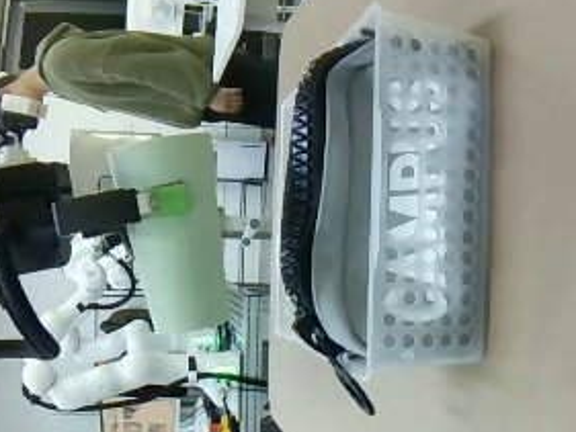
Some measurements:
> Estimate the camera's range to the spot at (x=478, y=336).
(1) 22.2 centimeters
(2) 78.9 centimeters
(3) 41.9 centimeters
(3)
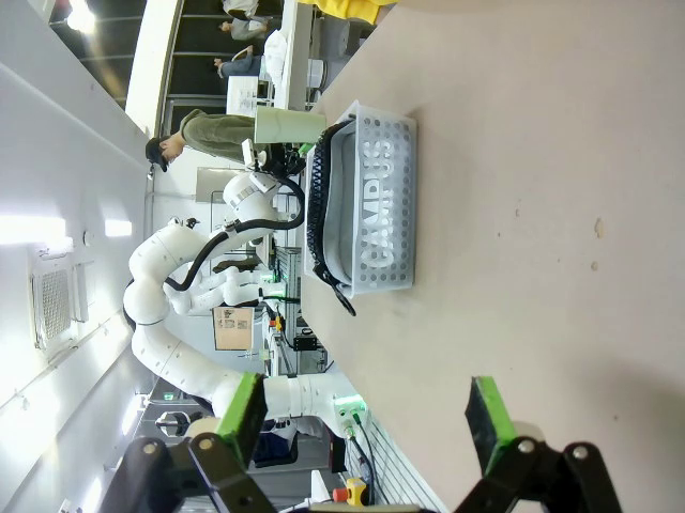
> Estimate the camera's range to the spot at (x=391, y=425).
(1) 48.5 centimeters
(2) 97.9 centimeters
(1)
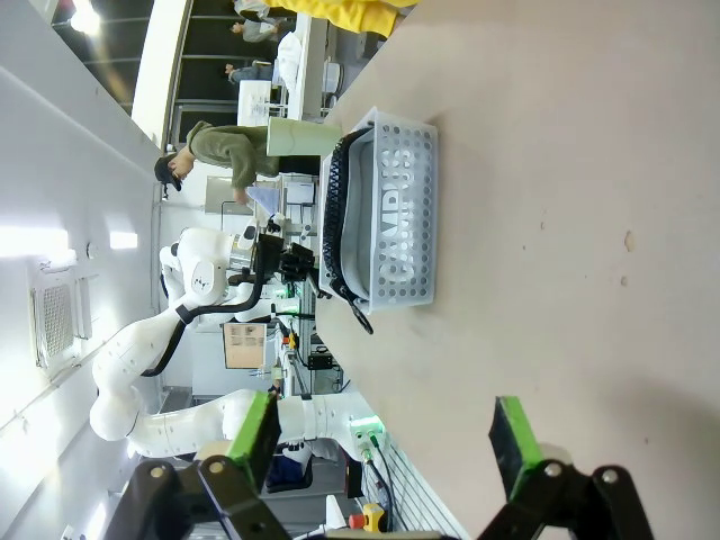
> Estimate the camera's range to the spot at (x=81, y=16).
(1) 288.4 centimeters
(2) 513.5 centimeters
(1)
